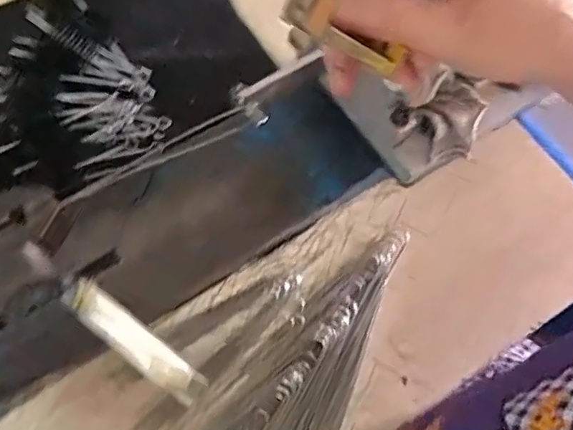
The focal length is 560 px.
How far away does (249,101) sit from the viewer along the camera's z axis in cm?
32.5

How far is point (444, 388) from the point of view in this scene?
43.2cm

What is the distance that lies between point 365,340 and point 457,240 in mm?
117

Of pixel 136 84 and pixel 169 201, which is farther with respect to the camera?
pixel 136 84

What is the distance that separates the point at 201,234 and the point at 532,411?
250 mm

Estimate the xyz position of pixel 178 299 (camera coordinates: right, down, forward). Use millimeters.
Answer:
(-83, 64, 423)

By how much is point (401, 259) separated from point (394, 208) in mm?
44

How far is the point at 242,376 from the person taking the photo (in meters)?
0.405

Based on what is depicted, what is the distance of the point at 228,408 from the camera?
396mm

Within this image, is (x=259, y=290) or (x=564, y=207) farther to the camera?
(x=564, y=207)

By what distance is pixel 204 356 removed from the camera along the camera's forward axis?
408 millimetres

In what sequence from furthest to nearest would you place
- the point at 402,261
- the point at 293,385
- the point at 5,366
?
the point at 402,261 → the point at 293,385 → the point at 5,366

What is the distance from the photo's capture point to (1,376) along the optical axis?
0.357 meters

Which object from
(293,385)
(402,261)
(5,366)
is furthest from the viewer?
(402,261)

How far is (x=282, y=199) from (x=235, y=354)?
122 millimetres

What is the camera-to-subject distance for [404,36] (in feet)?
0.841

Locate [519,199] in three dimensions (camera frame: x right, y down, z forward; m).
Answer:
(0.194, -0.013, 0.499)

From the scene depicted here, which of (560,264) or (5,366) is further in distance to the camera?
(560,264)

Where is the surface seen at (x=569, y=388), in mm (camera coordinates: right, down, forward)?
(123, 76, 263)

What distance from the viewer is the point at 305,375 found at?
1.344ft

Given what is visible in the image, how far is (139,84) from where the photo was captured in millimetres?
478

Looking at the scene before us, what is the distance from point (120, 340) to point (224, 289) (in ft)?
0.487

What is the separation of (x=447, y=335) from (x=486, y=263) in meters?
0.071
